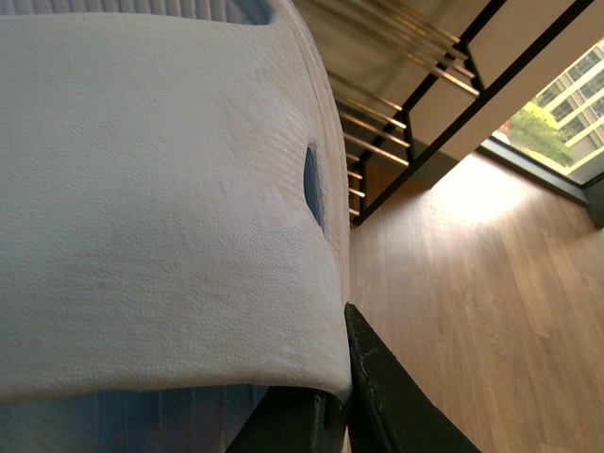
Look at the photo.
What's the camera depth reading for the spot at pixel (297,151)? It's about 86 mm away.
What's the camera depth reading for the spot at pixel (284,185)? It's about 77 mm away.
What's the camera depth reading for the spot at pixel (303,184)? It's about 86 mm away.
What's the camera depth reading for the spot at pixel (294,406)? It's about 61 mm away.
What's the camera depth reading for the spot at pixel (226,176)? It's about 68 mm away.
